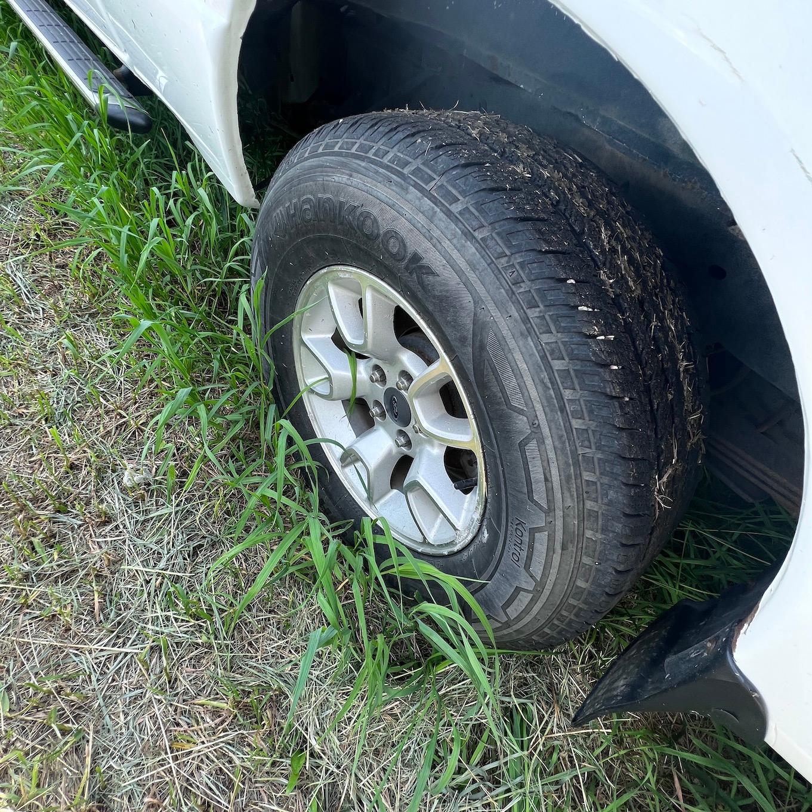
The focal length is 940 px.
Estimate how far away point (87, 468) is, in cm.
171.1
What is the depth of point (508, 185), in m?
1.230
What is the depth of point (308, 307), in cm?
152.6
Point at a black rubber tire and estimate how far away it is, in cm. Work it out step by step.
Pixel: (512, 343)
Endpoints: (374, 115), (642, 566)
Size in the image = √((642 - 374)² + (566 - 115)²) = 525 px
True size ≈ 70.0 cm
Distance from the camera = focal length · true size / size in the image = 940 · 70.0 / 525 = 125.3 cm
